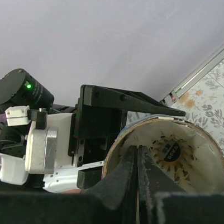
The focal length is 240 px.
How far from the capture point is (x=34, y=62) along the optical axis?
2.170ft

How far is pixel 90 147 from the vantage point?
30.1cm

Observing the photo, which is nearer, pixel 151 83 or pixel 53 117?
pixel 53 117

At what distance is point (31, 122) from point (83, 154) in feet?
0.246

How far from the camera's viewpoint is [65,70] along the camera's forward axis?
68.9 centimetres

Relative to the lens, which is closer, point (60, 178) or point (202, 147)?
point (202, 147)

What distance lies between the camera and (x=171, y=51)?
0.696 meters

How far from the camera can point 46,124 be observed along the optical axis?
0.797 feet

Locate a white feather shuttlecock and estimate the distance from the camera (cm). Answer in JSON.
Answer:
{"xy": [172, 151], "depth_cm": 17.3}

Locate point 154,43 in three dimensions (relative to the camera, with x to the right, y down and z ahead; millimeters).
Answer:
(122, -191, 675)

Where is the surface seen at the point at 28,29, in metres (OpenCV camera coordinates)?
(-0.197, -0.197, 0.608)

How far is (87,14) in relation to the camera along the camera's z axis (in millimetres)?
603

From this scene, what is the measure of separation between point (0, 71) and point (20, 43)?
0.097m

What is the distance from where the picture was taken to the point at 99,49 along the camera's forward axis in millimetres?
665

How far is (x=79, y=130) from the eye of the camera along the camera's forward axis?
273 mm

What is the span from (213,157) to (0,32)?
59.6cm

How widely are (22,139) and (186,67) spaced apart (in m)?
0.551

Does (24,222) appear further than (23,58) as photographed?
No
